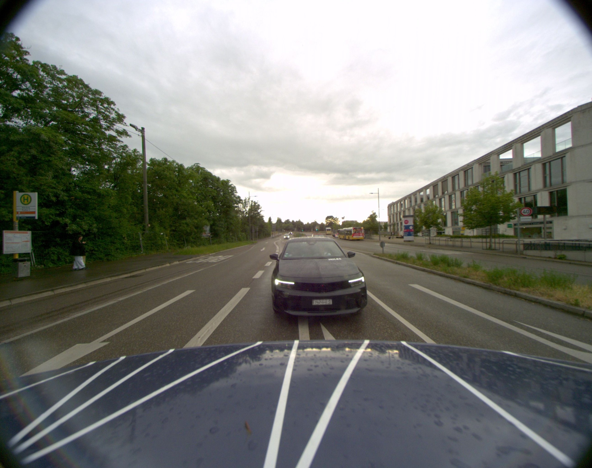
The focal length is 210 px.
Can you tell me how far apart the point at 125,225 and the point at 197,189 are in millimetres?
16644

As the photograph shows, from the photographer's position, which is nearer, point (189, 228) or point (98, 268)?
point (98, 268)

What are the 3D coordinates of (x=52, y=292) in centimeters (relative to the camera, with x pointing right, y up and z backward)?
(-789, -181, -670)

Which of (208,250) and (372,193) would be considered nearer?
(208,250)

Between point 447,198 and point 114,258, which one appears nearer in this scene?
point 114,258

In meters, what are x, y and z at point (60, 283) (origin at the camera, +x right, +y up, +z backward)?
(-8.89, -1.76, -7.82)

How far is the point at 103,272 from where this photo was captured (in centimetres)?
1013

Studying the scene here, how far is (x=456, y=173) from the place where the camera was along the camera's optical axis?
1796 inches

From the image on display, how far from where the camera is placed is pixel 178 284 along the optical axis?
782cm

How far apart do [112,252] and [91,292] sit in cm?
910

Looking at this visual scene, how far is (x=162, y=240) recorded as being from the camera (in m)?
20.4

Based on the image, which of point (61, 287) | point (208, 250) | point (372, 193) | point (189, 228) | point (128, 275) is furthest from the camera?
point (372, 193)

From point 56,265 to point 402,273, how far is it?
17.5 m

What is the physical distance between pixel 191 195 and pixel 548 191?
47.3m

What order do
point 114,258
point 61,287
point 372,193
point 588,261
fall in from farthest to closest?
point 372,193 > point 114,258 > point 588,261 > point 61,287

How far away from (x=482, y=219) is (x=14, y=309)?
26950 millimetres

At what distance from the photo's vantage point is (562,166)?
2559 centimetres

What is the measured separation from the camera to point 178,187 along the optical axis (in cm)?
2702

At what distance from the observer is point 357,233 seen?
151 ft

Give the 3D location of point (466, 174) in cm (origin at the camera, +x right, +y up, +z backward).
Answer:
(3498, 1282, -4308)

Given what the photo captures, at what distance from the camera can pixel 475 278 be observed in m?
6.90

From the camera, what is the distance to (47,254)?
11.0 metres

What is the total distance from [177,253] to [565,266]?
25245mm
